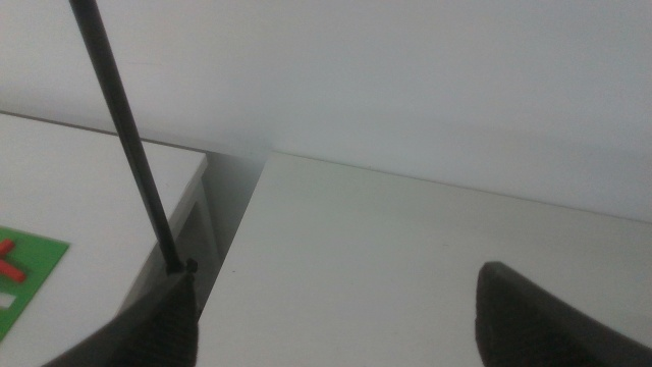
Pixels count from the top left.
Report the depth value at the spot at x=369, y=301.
57.9 centimeters

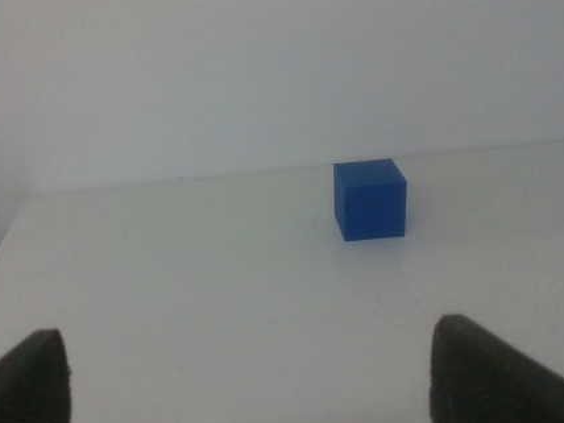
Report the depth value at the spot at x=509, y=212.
52.7 centimeters

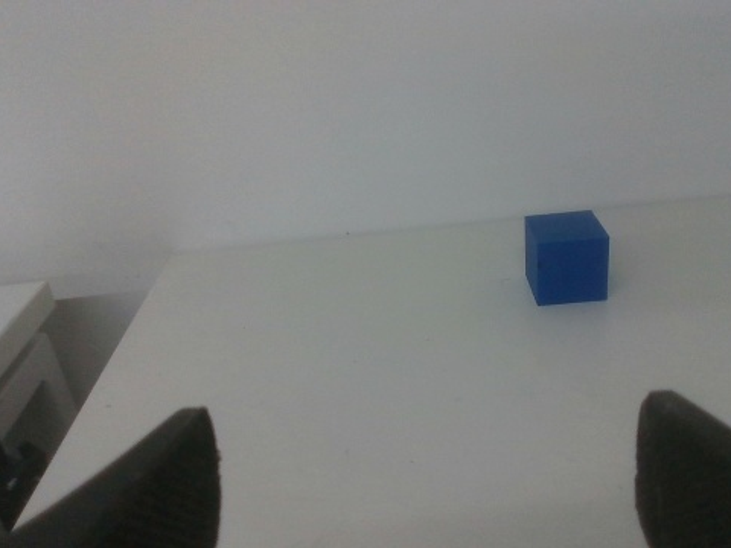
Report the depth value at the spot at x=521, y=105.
58.5 centimeters

